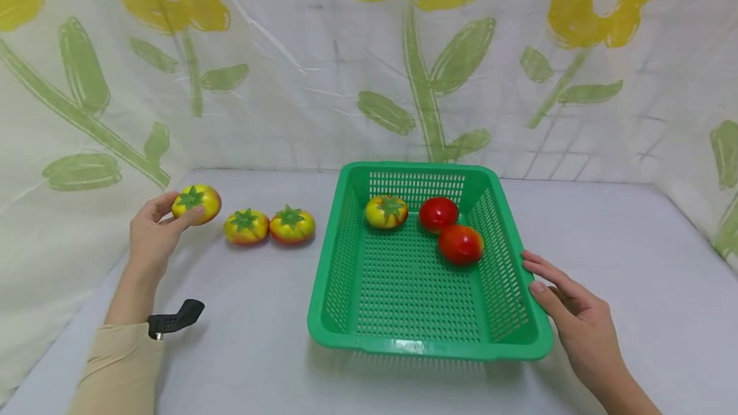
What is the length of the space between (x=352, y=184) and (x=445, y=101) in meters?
0.229

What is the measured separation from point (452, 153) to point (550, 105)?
0.189m

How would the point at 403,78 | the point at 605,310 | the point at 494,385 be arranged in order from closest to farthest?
the point at 605,310, the point at 494,385, the point at 403,78

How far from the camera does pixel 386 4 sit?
18.11 inches

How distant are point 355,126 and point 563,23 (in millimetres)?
362

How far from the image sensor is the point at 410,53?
51.3 centimetres

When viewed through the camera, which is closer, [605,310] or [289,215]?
[605,310]

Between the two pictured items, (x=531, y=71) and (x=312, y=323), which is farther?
(x=531, y=71)

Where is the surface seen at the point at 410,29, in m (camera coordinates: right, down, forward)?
(0.061, -0.296, 0.484)

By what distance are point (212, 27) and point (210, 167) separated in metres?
0.333

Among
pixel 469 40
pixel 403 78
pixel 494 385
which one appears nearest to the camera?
pixel 494 385

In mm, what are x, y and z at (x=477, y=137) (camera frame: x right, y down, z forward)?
(206, -148, 623)

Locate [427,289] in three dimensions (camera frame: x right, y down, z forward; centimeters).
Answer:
(9.0, 13.8, 51.5)

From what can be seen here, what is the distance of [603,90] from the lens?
20.84 inches

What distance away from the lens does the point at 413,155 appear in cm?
67.5

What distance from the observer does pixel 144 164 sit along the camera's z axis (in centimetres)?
59.2

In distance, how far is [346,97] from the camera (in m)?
0.577

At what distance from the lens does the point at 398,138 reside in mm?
642

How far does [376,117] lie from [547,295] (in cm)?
42.0

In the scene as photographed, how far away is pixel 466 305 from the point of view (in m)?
0.495

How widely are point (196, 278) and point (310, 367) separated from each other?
24.7 centimetres

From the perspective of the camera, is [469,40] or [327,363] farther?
[469,40]

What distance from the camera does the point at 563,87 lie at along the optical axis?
534 millimetres
